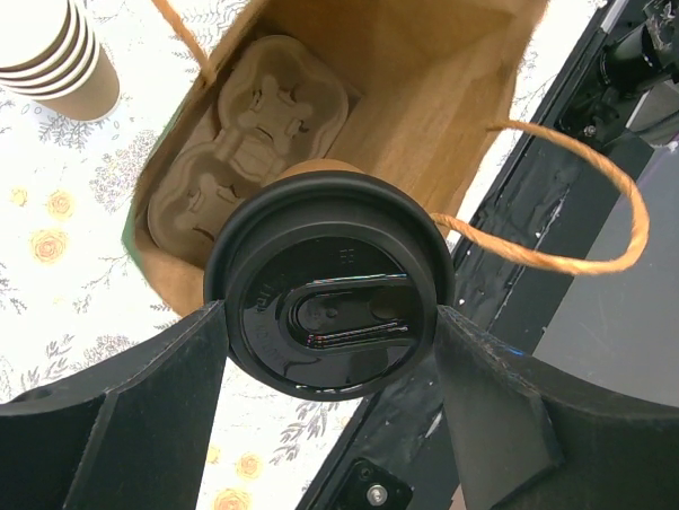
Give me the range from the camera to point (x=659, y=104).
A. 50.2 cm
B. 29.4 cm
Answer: A. 50.2 cm
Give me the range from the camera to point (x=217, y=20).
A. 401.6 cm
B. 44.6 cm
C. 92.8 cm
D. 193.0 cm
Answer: B. 44.6 cm
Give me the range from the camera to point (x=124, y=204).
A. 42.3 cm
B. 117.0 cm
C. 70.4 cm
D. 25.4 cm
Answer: A. 42.3 cm
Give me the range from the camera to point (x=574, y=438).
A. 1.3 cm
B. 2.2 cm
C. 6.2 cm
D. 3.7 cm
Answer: C. 6.2 cm
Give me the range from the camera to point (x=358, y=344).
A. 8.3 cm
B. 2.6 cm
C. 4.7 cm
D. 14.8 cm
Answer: D. 14.8 cm
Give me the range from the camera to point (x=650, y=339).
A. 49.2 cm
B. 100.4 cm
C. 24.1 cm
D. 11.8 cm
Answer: A. 49.2 cm
